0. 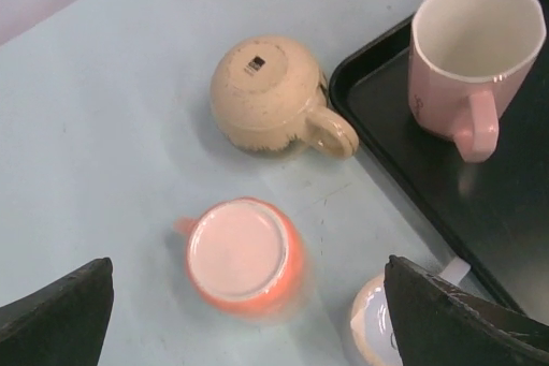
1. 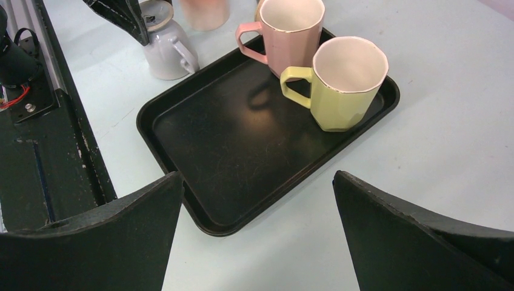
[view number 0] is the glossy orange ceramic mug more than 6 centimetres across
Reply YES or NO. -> YES.
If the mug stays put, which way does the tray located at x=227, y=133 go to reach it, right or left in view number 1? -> Right.
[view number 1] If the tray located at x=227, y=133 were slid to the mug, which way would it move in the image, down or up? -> Up.
